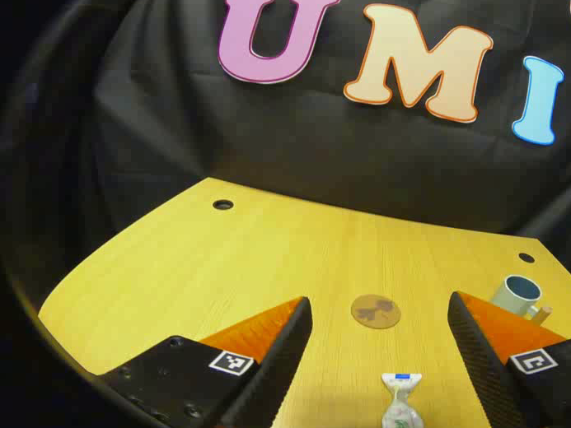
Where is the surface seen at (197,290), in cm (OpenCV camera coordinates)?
(-12.5, 11.4, 32.8)

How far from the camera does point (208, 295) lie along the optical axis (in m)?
0.325

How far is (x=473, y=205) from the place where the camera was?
55.1cm

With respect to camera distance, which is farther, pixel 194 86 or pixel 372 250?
pixel 194 86

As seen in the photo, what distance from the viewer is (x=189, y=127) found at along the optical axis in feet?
2.093

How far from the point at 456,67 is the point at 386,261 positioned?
0.494 m

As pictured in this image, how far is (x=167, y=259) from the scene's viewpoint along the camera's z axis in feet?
1.210

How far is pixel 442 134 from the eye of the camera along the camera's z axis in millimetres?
488

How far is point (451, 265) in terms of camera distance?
1.341 feet

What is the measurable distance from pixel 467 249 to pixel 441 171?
0.224m

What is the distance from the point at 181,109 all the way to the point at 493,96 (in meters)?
0.779

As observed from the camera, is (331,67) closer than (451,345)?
No

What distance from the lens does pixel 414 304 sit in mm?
326

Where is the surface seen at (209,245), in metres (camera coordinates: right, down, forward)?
(-0.126, 0.058, 0.416)

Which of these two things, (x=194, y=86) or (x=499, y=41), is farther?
(x=194, y=86)

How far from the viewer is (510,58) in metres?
0.336

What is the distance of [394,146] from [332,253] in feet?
1.029

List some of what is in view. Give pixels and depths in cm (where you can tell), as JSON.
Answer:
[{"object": "toothpaste", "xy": [402, 414]}, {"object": "desktop", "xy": [183, 272], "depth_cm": 35.2}]
